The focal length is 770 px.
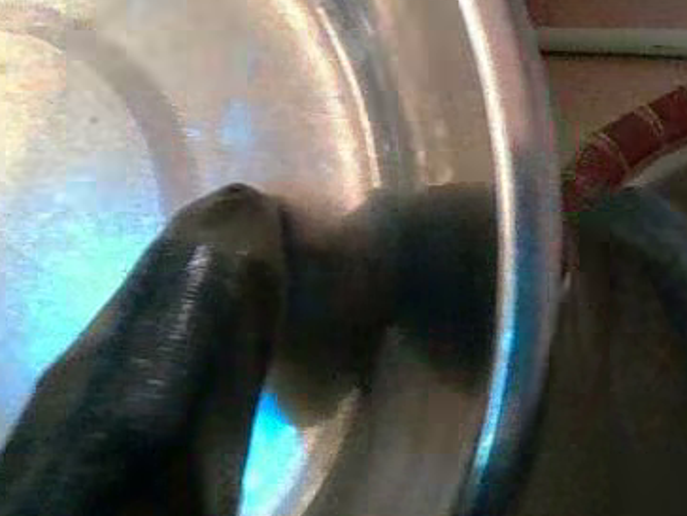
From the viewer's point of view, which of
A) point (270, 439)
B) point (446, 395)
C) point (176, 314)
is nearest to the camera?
point (176, 314)

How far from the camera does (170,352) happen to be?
0.066 m

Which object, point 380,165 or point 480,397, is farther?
point 380,165

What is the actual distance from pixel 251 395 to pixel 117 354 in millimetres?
20

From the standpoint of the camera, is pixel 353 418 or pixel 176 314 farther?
pixel 353 418

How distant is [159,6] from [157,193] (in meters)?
0.028

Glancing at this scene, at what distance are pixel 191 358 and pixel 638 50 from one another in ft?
0.880

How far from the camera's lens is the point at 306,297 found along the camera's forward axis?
10.9cm

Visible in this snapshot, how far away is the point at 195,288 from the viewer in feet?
0.234

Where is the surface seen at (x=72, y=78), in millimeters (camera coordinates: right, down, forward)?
(-41, -27, 113)

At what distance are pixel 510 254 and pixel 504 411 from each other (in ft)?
0.049

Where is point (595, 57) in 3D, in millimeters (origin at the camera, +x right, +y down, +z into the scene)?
(103, -82, 300)

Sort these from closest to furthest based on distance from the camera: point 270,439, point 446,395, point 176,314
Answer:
point 176,314 < point 446,395 < point 270,439

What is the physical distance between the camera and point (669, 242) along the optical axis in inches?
2.99

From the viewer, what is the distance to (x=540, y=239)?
0.074 metres

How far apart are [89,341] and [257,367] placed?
0.021m

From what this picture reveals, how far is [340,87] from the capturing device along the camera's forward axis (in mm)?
104

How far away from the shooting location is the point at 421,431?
93 millimetres

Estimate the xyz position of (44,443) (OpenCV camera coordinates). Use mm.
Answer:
(-23, 14, 61)

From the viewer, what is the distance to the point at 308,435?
0.363 feet

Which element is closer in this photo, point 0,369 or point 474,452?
point 474,452

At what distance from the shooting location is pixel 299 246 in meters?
0.108
